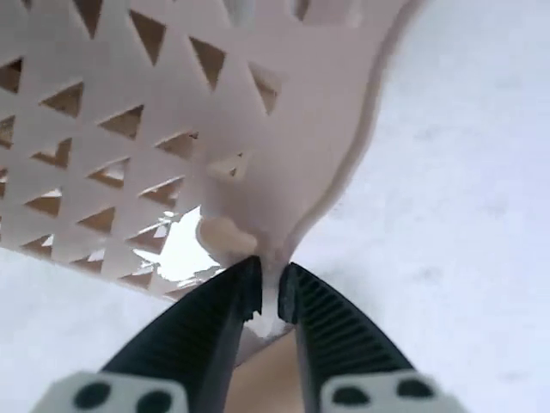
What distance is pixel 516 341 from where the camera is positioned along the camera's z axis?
0.603ft

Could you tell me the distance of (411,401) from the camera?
72 mm

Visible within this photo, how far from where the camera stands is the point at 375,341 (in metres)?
0.091

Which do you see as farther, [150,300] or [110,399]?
[150,300]

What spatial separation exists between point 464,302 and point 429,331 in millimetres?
23

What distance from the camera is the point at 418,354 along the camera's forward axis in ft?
0.633

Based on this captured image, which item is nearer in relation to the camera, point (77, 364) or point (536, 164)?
point (536, 164)

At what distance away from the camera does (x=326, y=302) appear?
108mm

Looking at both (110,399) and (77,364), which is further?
(77,364)

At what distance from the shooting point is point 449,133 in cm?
14.6

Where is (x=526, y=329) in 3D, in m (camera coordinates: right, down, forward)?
(0.113, 0.057, 0.180)

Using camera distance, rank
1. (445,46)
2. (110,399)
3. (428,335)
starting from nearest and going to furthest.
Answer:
1. (110,399)
2. (445,46)
3. (428,335)

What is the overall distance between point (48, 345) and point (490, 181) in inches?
9.40

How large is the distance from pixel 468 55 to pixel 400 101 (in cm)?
2.6

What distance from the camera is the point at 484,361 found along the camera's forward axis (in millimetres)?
191

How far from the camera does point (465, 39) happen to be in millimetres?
132

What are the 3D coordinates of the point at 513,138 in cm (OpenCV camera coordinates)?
(8.5, -2.5, 14.4)

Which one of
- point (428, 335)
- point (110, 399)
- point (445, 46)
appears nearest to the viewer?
point (110, 399)

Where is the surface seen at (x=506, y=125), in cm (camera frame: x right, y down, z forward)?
(8.2, -3.0, 14.2)

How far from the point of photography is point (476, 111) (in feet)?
0.465

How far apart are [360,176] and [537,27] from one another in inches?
3.03

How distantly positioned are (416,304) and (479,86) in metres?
0.098

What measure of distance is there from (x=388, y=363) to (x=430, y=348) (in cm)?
12.3
